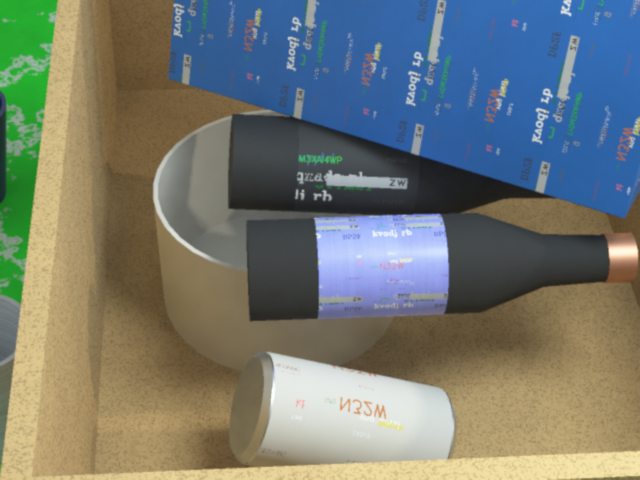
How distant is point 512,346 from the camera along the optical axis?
3.112 ft

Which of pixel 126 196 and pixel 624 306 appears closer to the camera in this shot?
pixel 624 306

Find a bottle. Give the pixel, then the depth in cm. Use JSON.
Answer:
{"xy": [345, 174], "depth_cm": 85.5}

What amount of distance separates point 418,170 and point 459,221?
0.184 feet

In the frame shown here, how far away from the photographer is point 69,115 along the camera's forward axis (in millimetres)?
779

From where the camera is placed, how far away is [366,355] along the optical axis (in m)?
0.94

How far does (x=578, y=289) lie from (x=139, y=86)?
40.5cm

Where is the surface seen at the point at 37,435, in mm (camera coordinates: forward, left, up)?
(607, 123, -85)

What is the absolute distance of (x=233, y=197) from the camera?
85.8 cm

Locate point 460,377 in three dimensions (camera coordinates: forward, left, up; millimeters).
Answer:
(926, -93, -91)

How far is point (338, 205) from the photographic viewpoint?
868mm

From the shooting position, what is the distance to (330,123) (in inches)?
33.58

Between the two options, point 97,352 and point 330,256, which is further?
point 97,352

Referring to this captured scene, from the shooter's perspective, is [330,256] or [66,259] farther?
[330,256]

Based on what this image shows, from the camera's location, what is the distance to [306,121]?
86.7 centimetres

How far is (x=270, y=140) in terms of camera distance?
85.2cm

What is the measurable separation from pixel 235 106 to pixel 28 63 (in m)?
0.19

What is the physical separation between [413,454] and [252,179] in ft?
0.63
